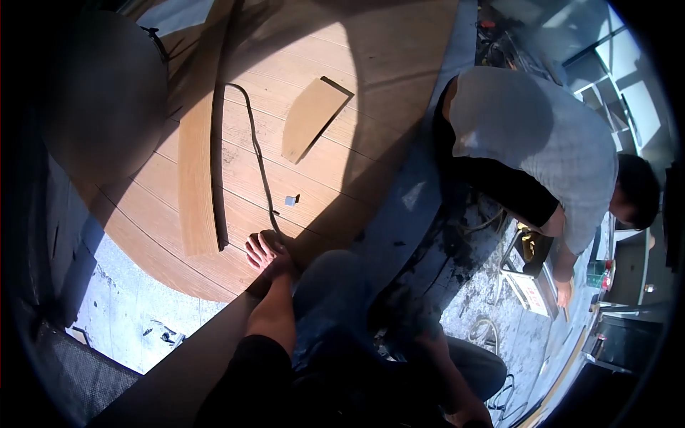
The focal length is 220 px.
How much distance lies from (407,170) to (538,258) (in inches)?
30.02

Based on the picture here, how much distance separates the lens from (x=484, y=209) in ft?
2.956

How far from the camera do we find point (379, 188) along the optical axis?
0.743 m

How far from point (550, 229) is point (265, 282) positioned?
0.869 meters

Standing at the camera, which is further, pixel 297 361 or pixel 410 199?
pixel 410 199

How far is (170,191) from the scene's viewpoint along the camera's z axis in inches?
23.94

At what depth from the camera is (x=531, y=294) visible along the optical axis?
2.493ft

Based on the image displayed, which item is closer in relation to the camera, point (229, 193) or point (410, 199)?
point (229, 193)

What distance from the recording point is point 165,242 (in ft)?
1.948

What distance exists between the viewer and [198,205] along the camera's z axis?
0.618 metres

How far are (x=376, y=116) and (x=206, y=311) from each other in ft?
3.127

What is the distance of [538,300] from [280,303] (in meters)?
1.155

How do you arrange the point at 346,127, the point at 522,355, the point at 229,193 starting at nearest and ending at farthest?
the point at 229,193, the point at 346,127, the point at 522,355

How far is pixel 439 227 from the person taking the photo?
0.848 meters

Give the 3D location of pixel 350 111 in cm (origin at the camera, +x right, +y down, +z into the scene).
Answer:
(2.0, -38.2, 74.1)

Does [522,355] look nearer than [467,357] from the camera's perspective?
No

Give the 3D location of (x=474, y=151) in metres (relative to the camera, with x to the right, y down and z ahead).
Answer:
(0.340, -0.169, 0.491)

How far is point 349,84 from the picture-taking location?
751 millimetres

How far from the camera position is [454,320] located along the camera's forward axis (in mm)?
859

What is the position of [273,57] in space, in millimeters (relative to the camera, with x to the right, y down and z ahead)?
(-305, -676, 725)

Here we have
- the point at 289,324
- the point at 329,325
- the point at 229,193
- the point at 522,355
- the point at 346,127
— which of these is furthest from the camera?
the point at 522,355

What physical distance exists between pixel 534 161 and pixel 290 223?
712mm

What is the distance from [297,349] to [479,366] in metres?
0.464
